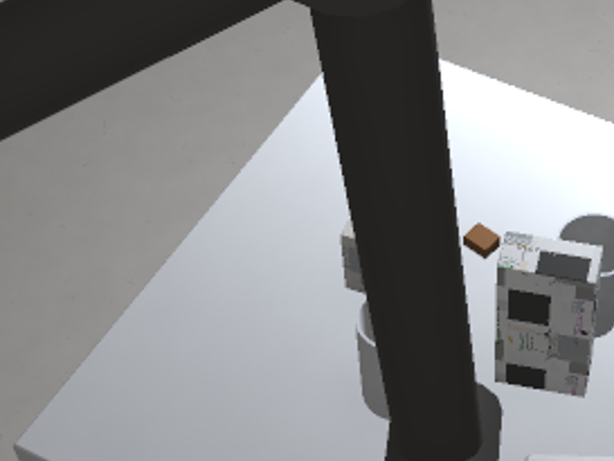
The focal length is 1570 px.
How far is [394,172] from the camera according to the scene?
927 mm

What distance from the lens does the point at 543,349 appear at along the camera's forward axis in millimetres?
1404

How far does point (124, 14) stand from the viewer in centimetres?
83.9

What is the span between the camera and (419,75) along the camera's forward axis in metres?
0.878

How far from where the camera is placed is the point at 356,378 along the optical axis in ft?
4.861

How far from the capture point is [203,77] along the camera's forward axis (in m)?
2.899

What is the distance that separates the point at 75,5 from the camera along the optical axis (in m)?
0.849

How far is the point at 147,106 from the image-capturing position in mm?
2862

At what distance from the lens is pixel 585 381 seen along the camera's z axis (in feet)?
4.671

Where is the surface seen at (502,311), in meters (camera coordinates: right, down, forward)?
(0.172, 0.072, 1.376)
